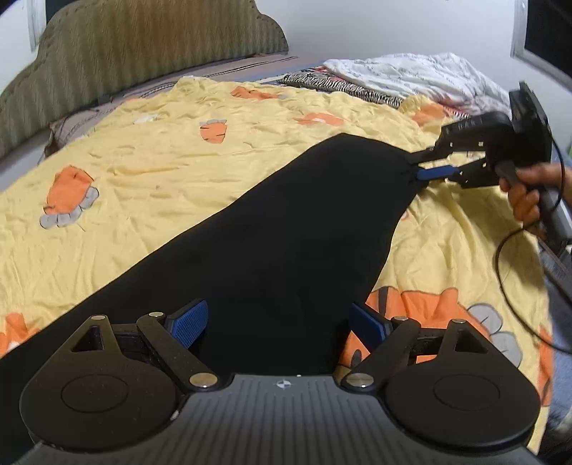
| pixel of the olive ribbed headboard | (142, 39) |
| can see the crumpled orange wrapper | No |
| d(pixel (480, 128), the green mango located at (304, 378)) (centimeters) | No green mango in view |
| crumpled white sheet visible | Yes |
| black pants pixel | (286, 229) |
| distance camera to the zebra-striped cloth (centimeters) | 78.7 |
